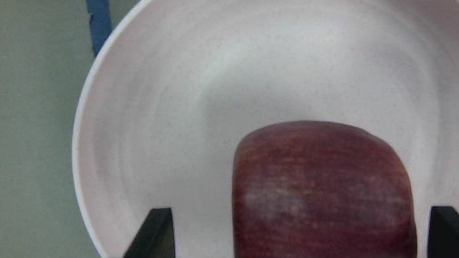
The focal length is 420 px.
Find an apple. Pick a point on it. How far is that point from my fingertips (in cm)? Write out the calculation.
Where the fingertips would meet: at (300, 218), depth ≈ 15.9 cm
Apple: at (326, 239), depth ≈ 13.3 cm
Ahead = object depth - fingertip depth = 13.3 - 15.9 = -2.6 cm
Right of the fingertips ≈ 0.6 cm
Down from the fingertips ≈ 0.0 cm
Straight-line distance = √(ahead² + right² + down²) = √((-2.6)² + 0.6² + 0.0²) = 2.7 cm
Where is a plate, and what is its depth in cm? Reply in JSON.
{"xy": [295, 27], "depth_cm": 19.0}
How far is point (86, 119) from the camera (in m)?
0.178
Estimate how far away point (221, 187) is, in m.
0.212
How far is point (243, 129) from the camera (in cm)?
20.4
